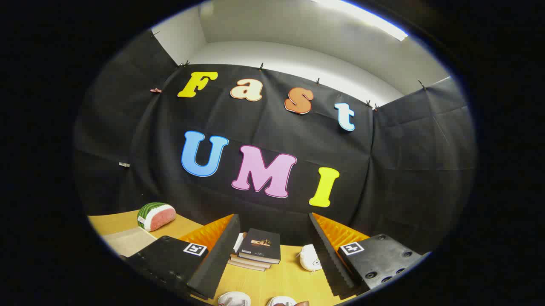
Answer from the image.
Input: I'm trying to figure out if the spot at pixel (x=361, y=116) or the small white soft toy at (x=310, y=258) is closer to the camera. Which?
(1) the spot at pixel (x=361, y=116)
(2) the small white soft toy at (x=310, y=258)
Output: 2
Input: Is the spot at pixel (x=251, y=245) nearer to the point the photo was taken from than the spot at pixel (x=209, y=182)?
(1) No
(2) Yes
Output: 2
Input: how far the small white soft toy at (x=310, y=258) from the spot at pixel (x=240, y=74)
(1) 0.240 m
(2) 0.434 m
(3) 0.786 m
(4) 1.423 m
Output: 4
